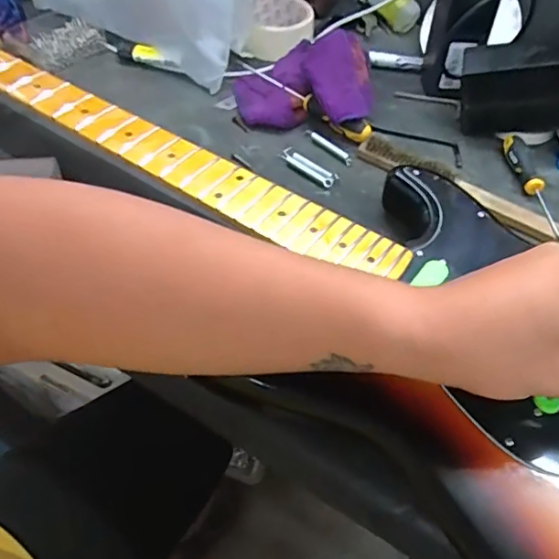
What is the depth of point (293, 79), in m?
0.532
